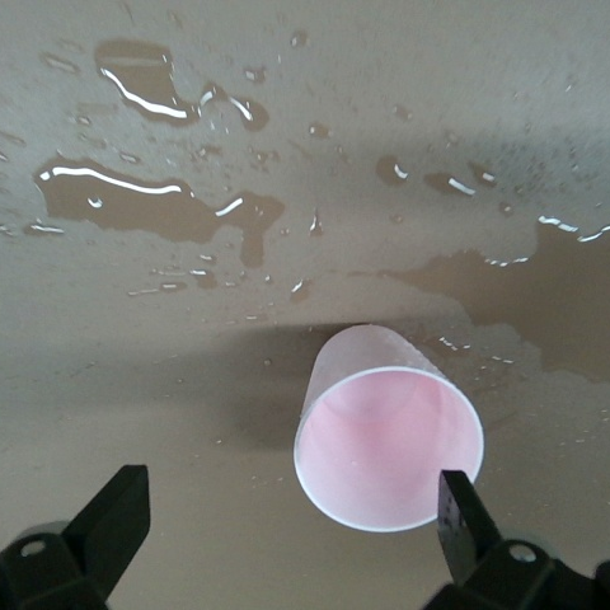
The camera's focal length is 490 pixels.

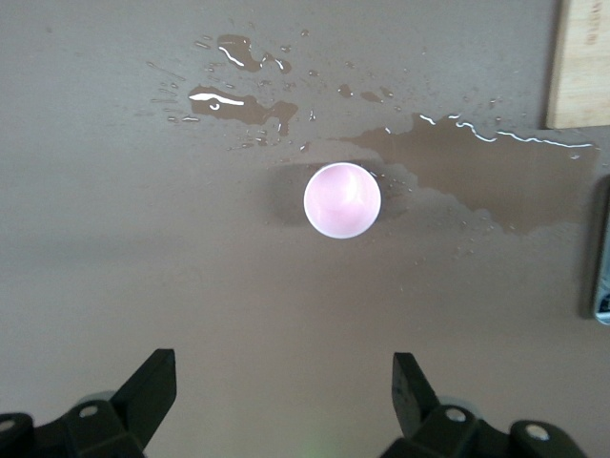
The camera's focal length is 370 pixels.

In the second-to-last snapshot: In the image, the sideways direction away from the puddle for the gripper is right.
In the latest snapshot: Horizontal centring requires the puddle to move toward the left.
